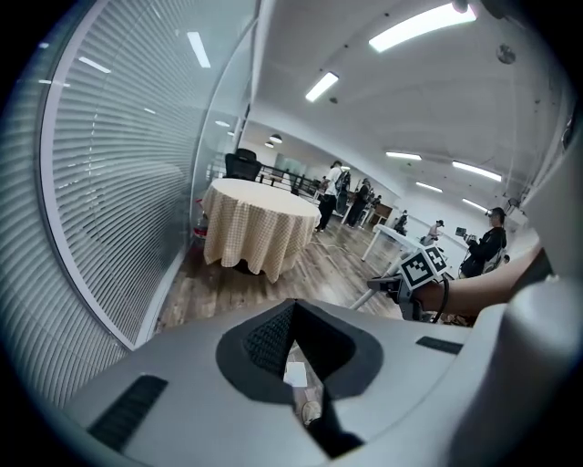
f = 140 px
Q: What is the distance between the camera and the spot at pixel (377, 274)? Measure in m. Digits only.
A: 2.119
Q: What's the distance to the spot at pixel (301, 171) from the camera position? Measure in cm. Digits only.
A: 520.8
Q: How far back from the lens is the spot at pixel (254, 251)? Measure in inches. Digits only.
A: 35.5
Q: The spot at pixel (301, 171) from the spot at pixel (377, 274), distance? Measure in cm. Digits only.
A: 455.6
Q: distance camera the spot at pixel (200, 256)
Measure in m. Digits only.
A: 1.235
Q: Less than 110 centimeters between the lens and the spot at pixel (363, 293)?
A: no
